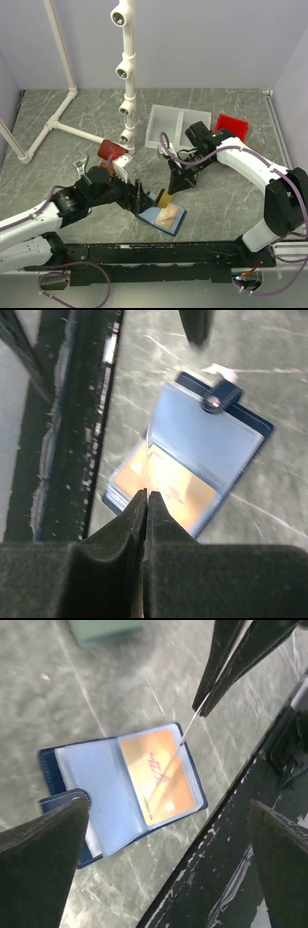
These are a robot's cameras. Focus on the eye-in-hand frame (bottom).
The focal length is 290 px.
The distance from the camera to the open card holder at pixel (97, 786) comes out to 24.0 cm.
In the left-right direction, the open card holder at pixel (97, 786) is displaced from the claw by 6.3 cm left.
